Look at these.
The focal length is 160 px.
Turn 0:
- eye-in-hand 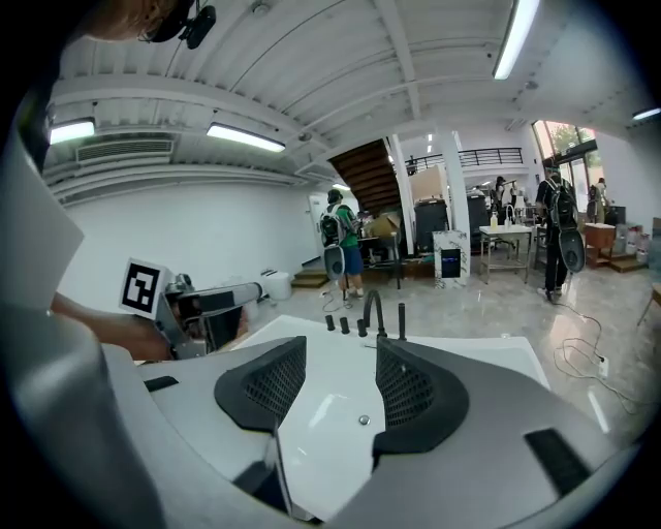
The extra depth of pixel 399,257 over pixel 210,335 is 2.58 metres.
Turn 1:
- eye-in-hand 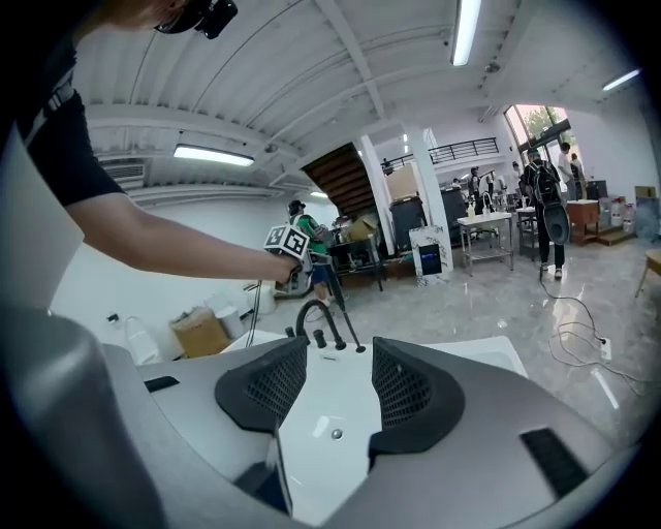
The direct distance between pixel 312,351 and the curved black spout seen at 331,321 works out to 0.23 metres.
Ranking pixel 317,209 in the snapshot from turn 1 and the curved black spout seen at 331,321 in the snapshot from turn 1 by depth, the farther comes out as pixel 317,209 in the snapshot from turn 1.
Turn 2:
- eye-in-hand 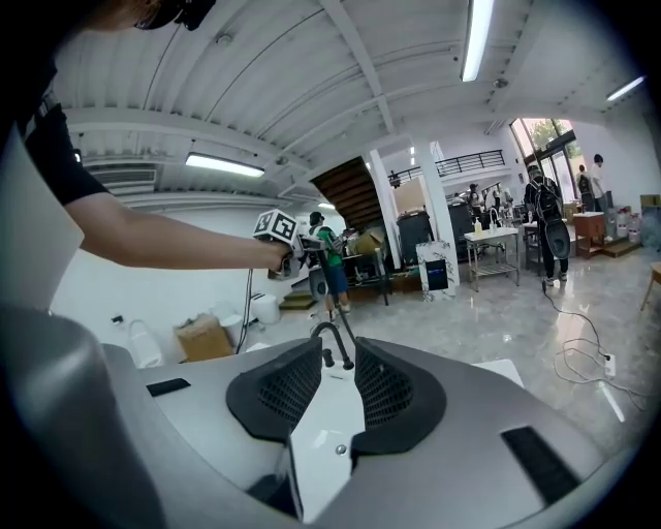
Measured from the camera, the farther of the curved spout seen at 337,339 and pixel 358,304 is pixel 358,304.
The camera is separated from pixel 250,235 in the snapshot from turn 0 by 2.96 metres.
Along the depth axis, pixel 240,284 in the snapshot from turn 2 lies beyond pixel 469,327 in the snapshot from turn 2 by 1.61 metres.
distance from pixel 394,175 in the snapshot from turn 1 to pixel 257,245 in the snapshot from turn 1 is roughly 3.87 metres
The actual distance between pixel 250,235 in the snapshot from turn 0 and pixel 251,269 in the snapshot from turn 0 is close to 0.71 metres.
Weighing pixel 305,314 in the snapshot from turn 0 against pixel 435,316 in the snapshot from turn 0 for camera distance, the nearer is pixel 435,316 in the snapshot from turn 0.
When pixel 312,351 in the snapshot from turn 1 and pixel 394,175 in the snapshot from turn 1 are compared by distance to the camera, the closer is pixel 312,351 in the snapshot from turn 1.
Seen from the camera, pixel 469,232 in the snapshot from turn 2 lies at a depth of 2.19 metres.
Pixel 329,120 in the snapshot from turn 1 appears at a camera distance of 2.02 metres.
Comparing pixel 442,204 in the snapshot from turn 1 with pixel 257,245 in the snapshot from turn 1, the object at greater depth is pixel 257,245 in the snapshot from turn 1.
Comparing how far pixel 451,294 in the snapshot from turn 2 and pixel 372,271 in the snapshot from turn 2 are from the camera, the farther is pixel 372,271 in the snapshot from turn 2.
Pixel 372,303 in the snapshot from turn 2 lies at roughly 2.61 metres from the camera.
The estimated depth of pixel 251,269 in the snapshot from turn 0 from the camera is 2.94 metres.
